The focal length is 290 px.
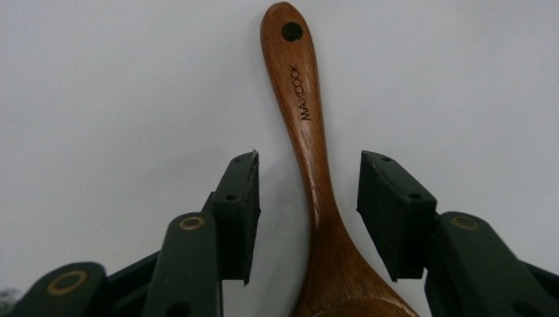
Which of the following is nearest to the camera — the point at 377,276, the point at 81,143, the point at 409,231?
the point at 409,231

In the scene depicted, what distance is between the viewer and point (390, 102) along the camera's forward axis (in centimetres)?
13.4

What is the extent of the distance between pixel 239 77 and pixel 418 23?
0.303 ft

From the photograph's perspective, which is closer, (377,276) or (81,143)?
(377,276)

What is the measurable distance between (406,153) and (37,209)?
16.9cm

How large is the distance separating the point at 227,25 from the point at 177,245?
116 mm

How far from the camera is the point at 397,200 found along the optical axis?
73 mm

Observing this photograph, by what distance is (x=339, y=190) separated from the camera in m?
0.128

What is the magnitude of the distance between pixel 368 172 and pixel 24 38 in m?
0.174

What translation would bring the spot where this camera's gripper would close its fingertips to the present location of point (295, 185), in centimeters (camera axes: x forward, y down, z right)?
(1.5, 0.4, -0.2)

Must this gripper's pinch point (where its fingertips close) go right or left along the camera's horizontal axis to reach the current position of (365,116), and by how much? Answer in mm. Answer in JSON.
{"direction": "right", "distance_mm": 30}

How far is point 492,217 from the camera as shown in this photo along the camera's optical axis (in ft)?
0.413

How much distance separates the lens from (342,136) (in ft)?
0.432

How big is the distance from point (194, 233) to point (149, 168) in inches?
3.04

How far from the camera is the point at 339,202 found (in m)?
0.127

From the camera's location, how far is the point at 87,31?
14.1 centimetres

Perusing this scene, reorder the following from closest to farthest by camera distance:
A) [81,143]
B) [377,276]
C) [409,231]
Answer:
[409,231]
[377,276]
[81,143]

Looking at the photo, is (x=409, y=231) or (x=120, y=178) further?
(x=120, y=178)

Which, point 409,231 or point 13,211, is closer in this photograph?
point 409,231

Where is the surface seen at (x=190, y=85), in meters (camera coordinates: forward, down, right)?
(0.136, -0.035, -0.042)

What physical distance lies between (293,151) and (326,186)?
0.078 feet

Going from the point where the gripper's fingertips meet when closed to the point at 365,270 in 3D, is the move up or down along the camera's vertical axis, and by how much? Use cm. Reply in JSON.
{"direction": "down", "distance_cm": 3.5}

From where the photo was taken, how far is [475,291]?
0.160ft

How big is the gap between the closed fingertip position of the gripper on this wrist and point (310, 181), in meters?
0.006

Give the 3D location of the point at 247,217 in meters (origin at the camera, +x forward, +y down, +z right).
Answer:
(0.078, 0.016, -0.009)

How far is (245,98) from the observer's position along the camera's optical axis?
135 mm

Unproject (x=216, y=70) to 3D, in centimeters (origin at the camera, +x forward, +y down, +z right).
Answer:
(13.7, -4.2, -3.0)
